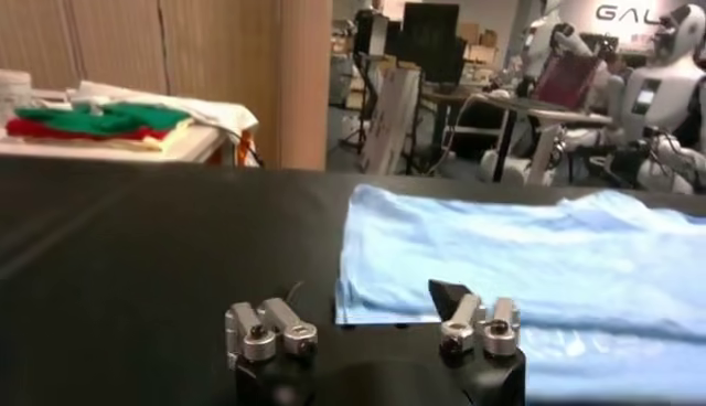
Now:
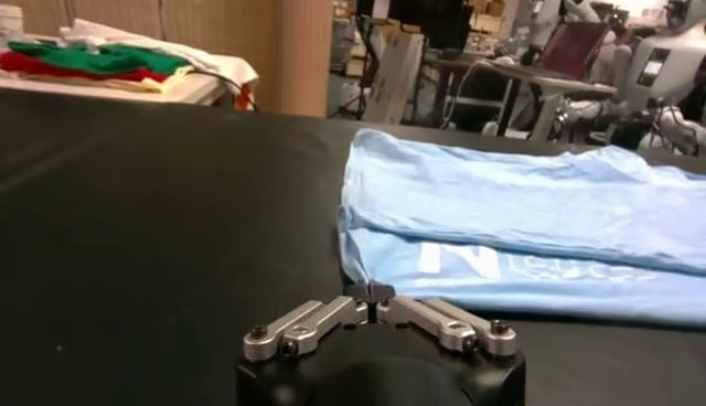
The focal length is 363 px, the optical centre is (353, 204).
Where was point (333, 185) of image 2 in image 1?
[331, 252]
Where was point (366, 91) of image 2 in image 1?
[366, 124]
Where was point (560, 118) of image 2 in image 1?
[559, 147]
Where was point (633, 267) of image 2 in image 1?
[638, 336]
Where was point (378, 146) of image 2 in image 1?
[377, 203]
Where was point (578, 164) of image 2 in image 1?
[576, 215]
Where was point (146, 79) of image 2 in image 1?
[147, 138]
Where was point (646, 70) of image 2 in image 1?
[640, 99]
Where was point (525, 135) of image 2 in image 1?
[525, 163]
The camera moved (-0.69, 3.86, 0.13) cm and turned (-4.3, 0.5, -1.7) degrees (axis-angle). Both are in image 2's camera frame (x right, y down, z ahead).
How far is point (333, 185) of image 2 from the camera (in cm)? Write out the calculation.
In image 1: (331, 252)
Lens distortion: small
Without the rotation = (331, 252) rotated by (4.3, -0.5, 1.7) degrees = (327, 224)
Shift in y = 224 - 185 = 39 px
Pixels from centre = 224 - 204 = 20 px
Depth = (focal length · move down - pixels from centre · move ahead) / shift = (363 · 3.86 - 20 · 0.13) / 39 = (1401.18 - 2.6) / 39 = 1398.58 / 39 = 35.9 cm
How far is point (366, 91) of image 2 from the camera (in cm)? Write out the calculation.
In image 1: (366, 124)
Lens distortion: small
Without the rotation = (366, 124) rotated by (4.3, -0.5, 1.7) degrees = (366, 95)
Shift in y = 95 - 91 = 4 px, too small to triangulate
Estimated depth ≈ 360.6 cm
